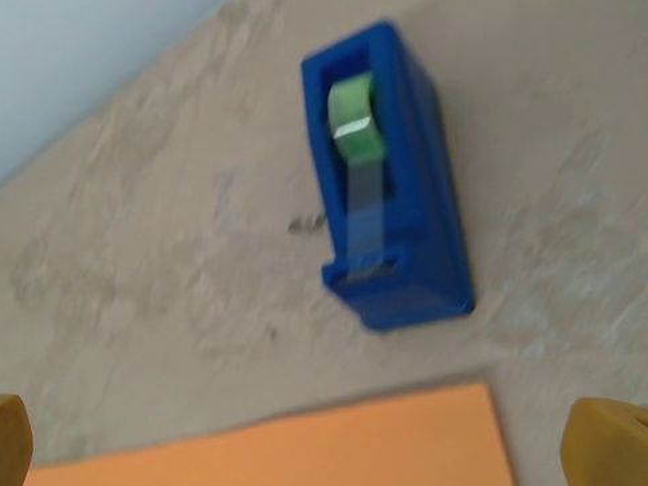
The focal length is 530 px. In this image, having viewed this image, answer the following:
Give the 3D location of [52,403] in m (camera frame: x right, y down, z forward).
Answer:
(-0.222, 0.131, 0.420)

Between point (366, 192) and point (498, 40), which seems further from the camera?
point (498, 40)

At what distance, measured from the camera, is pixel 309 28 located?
16.26 inches

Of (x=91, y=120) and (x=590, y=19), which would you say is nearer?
(x=590, y=19)

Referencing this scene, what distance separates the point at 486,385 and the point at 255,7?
370 millimetres

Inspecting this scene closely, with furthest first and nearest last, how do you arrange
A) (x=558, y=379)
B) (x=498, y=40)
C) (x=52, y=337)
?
(x=52, y=337) > (x=498, y=40) > (x=558, y=379)

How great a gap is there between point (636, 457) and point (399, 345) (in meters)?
0.211

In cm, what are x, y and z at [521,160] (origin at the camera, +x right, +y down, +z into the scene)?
(10.5, -4.4, 28.9)

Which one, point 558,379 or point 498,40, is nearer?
point 558,379

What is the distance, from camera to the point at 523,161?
28.7 cm

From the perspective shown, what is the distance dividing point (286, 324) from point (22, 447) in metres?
0.241

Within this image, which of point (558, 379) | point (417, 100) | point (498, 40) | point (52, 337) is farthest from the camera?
point (52, 337)

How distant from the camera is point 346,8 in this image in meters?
0.399

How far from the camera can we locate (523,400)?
0.817 ft

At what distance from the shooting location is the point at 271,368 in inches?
12.80

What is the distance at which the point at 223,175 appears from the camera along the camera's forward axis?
40.8 centimetres

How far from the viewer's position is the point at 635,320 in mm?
237

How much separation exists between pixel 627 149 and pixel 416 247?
120 mm

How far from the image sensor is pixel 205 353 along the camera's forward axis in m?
0.355

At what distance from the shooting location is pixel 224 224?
0.388 metres

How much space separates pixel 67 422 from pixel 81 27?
0.398 metres

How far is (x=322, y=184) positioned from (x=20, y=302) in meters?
0.378

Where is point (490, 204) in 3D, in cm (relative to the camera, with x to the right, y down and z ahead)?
(8.9, -2.1, 28.9)
